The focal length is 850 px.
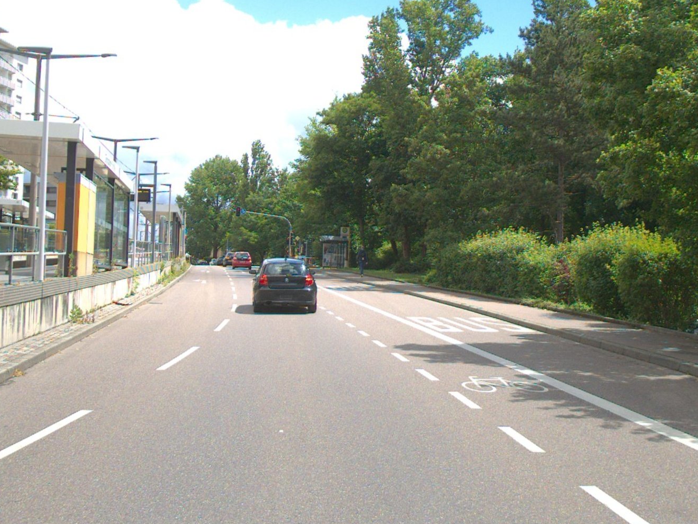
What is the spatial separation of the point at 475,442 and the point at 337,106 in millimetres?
65270

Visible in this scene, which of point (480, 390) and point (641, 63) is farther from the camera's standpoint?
point (641, 63)

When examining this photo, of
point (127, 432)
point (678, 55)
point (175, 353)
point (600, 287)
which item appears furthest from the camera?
point (600, 287)

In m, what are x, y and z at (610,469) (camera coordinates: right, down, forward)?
(1.90, 1.44, 6.22)

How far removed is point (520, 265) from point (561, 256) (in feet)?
4.43

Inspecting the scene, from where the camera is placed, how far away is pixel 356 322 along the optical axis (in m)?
19.9

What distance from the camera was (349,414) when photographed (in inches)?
335

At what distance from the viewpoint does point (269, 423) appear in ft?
26.0

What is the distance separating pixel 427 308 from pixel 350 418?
58.2ft

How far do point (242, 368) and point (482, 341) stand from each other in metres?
5.81

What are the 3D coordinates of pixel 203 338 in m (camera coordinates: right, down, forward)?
(-2.72, 1.36, 15.82)

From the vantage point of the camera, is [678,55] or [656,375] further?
[678,55]

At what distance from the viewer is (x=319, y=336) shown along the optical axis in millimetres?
16583

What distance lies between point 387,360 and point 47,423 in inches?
244

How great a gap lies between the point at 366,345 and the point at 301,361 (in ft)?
8.70

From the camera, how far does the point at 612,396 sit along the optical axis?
9.81 m

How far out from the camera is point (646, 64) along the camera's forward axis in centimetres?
1458

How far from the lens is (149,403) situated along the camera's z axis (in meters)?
8.78

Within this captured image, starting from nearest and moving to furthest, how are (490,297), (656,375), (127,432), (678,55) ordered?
1. (127,432)
2. (656,375)
3. (678,55)
4. (490,297)

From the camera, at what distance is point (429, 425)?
7881 mm

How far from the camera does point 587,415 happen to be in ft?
27.9

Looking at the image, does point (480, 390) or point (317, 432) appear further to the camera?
point (480, 390)

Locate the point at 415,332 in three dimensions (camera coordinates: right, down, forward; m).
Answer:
(1.38, 1.39, 17.69)
